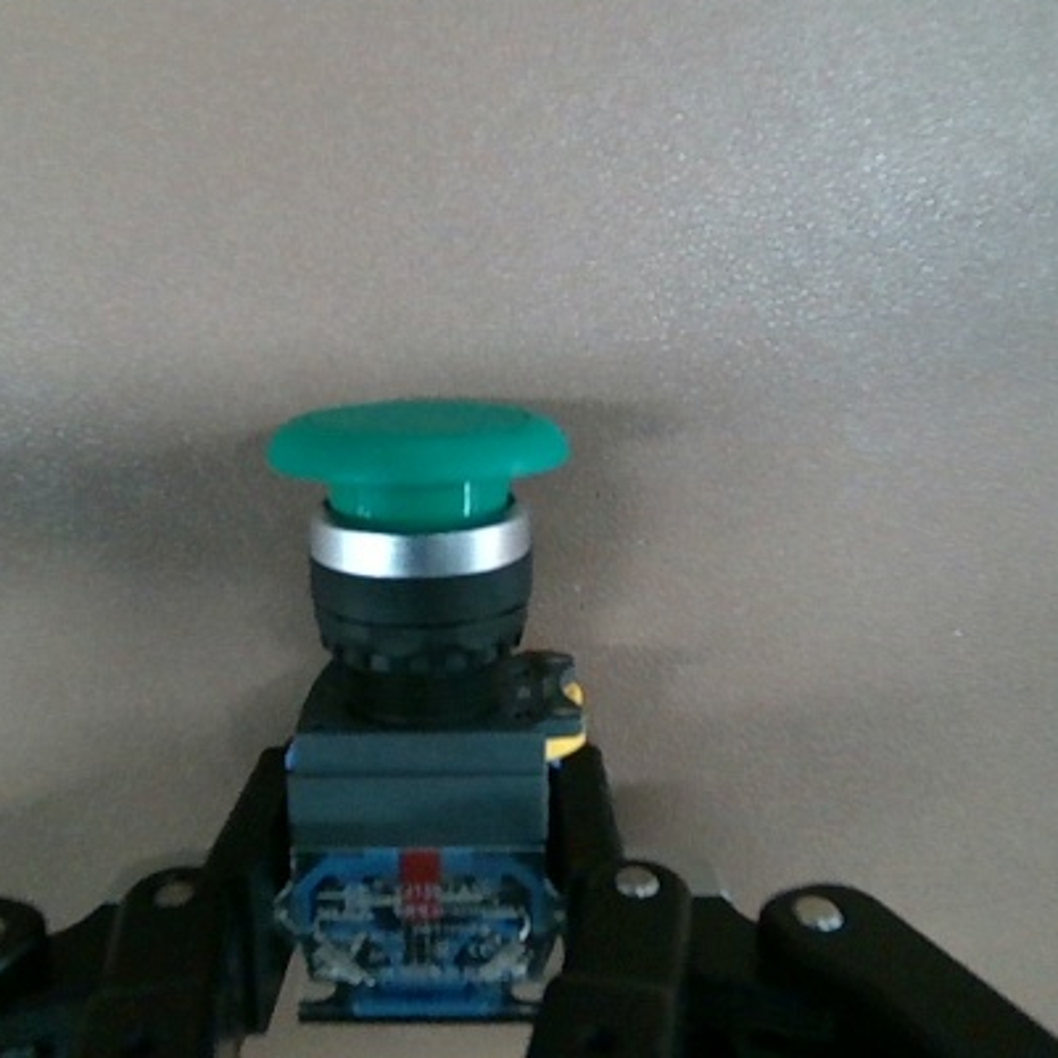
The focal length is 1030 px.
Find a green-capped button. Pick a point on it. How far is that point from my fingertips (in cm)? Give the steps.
Where the fingertips would meet: at (429, 800), depth ≈ 16.4 cm
Green-capped button: at (412, 465), depth ≈ 12.5 cm
Ahead = object depth - fingertip depth = 12.5 - 16.4 = -3.9 cm
Right of the fingertips ≈ 0.1 cm
Down from the fingertips ≈ -5.5 cm
Distance = √(ahead² + right² + down²) = √((-3.9)² + 0.1² + (-5.5)²) = 6.7 cm
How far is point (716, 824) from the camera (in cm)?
15.6
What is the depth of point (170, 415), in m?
0.153
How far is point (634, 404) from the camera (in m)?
0.151
